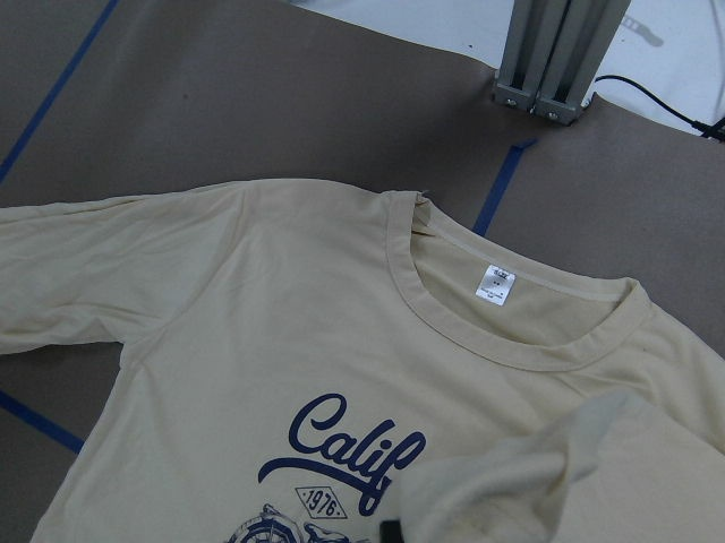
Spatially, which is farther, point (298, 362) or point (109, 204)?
point (109, 204)

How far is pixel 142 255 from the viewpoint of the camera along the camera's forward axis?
1.353 ft

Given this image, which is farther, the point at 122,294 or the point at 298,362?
the point at 122,294

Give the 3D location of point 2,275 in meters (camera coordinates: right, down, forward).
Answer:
(-0.291, 0.005, 0.421)

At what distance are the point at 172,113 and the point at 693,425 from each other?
0.454 metres

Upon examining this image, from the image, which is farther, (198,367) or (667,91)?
(667,91)

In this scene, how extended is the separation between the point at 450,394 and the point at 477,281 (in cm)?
8.2

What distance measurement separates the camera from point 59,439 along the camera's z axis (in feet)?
1.249

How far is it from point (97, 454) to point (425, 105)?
35.8 cm

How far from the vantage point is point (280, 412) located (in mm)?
366

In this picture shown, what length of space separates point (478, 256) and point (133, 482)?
11.48 inches

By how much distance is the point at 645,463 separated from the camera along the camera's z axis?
30.3 centimetres

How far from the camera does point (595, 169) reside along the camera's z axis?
1.272 ft

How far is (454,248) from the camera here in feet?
1.262

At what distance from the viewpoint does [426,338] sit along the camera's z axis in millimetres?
369

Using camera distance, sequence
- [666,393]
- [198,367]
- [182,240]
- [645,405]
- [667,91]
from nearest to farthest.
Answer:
[645,405] → [666,393] → [198,367] → [182,240] → [667,91]

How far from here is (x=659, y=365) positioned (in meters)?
0.347

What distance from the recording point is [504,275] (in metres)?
0.375

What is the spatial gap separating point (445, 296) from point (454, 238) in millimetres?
45

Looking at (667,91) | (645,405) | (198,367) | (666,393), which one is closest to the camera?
(645,405)

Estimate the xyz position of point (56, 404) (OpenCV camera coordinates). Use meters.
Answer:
(-0.229, 0.100, 0.388)

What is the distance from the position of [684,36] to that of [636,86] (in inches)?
3.06

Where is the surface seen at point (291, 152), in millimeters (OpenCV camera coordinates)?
(-58, -95, 422)
